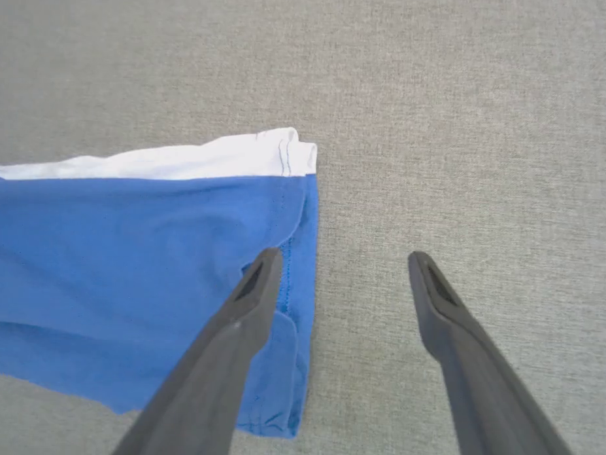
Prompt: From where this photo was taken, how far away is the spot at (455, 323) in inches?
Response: 2.9

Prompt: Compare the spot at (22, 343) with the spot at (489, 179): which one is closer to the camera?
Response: spot at (489, 179)

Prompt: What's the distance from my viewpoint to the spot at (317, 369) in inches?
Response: 6.4

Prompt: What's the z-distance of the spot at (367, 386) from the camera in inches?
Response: 6.1

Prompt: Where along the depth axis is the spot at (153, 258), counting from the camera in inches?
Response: 7.3

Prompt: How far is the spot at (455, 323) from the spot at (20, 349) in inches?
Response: 9.1

